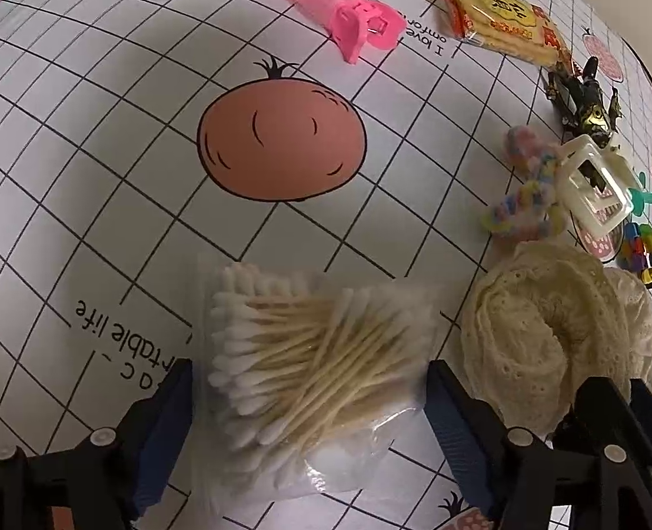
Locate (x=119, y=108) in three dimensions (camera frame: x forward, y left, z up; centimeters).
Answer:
(12.4, 8.6, 6.7)

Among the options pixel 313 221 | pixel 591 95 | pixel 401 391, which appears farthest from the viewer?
pixel 591 95

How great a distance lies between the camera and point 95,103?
0.400 ft

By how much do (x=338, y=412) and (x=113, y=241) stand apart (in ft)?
0.321

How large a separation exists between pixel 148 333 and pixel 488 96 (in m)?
0.199

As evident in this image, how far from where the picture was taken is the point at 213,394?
97 millimetres

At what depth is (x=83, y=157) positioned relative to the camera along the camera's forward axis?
4.63 inches

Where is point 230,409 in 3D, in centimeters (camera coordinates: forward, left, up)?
(9.5, 2.7, -4.1)

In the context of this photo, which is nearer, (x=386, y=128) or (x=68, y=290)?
(x=68, y=290)

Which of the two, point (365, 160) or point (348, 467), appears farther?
point (365, 160)

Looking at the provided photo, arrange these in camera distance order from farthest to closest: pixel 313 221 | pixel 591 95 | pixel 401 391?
pixel 591 95
pixel 313 221
pixel 401 391

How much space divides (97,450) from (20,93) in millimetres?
167

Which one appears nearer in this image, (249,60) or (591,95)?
(249,60)

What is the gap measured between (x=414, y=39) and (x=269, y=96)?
0.304 feet

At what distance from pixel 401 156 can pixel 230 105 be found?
7.5cm

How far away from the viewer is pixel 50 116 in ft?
0.381

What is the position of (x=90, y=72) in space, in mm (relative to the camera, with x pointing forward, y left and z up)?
(123, 107, 90)

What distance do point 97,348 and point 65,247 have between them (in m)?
0.041

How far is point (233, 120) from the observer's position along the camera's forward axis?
0.134m

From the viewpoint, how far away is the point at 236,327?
0.327 feet

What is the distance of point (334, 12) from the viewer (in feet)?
0.440

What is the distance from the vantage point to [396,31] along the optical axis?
0.469 ft

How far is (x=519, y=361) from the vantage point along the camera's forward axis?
0.376ft
